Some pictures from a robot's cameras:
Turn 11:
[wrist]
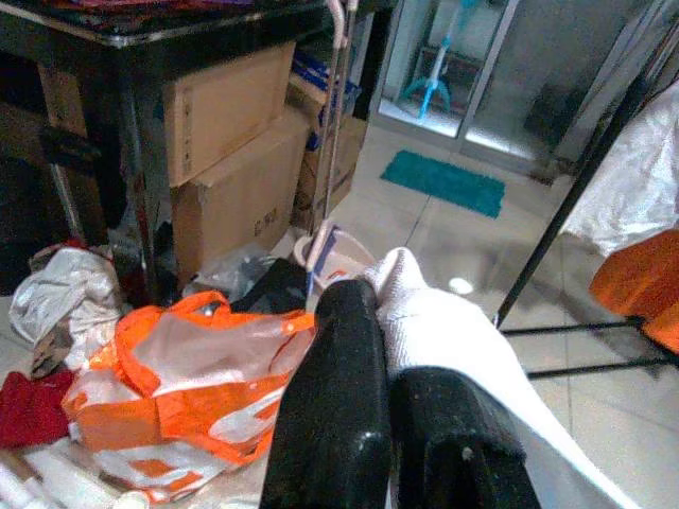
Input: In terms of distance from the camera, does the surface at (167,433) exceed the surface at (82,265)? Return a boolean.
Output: false
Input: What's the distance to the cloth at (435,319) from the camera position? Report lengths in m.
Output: 0.075 m
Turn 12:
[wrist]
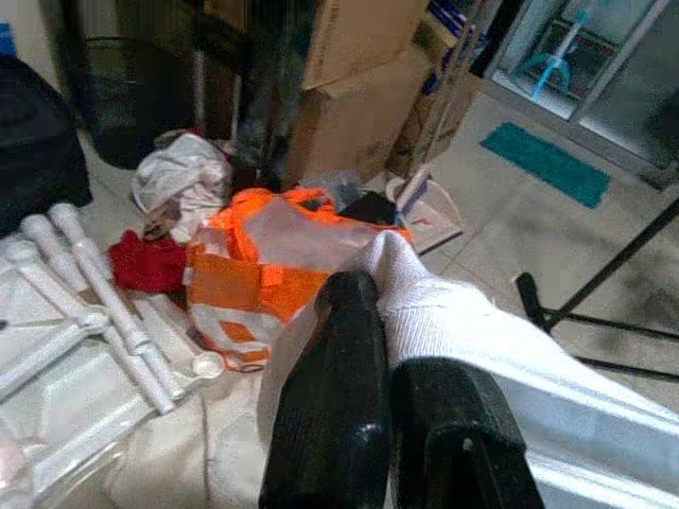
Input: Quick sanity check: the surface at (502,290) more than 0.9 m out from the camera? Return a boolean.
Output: true
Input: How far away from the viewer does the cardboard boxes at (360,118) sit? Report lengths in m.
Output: 1.039 m
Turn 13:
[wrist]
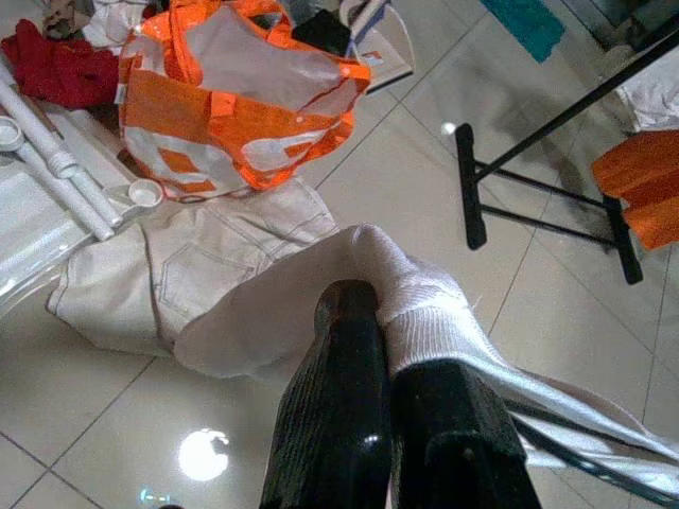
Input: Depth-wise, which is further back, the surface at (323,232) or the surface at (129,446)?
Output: the surface at (323,232)
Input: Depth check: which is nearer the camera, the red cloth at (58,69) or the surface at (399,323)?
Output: the surface at (399,323)
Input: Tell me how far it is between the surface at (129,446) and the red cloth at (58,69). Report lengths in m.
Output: 0.641 m
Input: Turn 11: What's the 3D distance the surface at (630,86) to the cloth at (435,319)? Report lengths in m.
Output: 0.828 m
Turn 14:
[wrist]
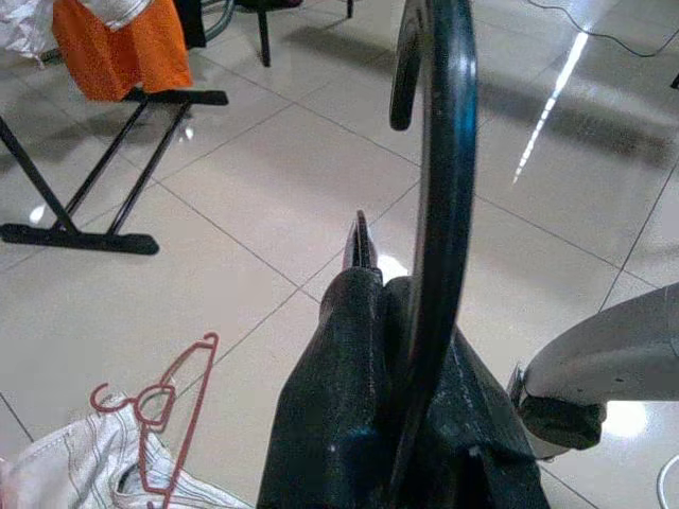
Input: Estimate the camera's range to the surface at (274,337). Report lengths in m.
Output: 0.912 m
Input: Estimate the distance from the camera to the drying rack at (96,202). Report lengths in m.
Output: 1.136 m
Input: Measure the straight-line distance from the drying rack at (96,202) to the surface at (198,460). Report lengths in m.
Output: 0.739 m
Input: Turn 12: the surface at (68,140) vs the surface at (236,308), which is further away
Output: the surface at (68,140)
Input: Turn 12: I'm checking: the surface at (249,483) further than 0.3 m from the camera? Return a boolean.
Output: true
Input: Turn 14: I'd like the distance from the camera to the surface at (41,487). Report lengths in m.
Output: 0.694 m
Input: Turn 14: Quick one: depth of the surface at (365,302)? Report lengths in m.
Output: 0.077 m
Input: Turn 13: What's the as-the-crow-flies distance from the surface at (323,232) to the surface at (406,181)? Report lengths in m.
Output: 0.329 m
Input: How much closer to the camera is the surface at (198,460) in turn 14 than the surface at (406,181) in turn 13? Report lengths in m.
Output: 0.358 m
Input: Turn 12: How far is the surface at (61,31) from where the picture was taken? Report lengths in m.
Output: 1.103 m
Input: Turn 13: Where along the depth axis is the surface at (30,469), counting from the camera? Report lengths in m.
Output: 0.627 m
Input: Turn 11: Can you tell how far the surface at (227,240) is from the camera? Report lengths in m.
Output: 1.020 m
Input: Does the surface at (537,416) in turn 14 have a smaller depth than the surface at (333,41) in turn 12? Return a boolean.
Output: true
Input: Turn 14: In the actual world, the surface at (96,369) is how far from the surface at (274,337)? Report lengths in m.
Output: 0.356 m
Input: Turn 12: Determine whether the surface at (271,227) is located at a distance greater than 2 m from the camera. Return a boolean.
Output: false
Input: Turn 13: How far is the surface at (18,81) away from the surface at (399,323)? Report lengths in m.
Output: 0.898 m
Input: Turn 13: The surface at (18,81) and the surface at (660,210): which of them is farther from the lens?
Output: the surface at (660,210)
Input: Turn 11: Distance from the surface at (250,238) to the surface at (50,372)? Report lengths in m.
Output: 0.517 m
